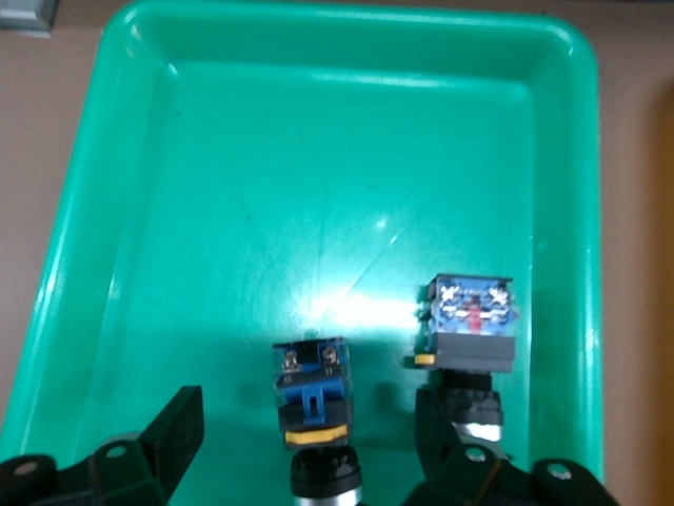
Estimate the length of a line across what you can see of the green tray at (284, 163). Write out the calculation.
Actual size ≈ 24.7 cm
Edge pixels: (48, 253), (598, 253)
Size in the image = 598 - 48 = 550 px
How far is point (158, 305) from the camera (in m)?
0.205
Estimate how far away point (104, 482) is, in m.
0.097
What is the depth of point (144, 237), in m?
0.213
